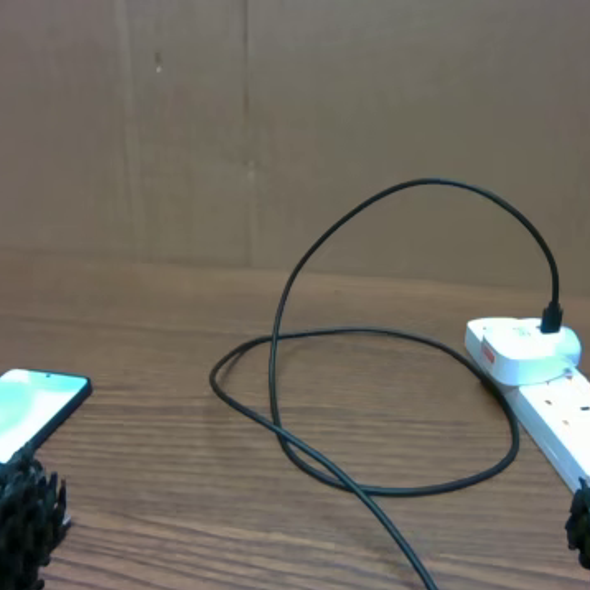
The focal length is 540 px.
- how far to the phone located at x=22, y=406 from the fingertips
A: 14.6 in B: 29.0 in
- A: 14.6 in
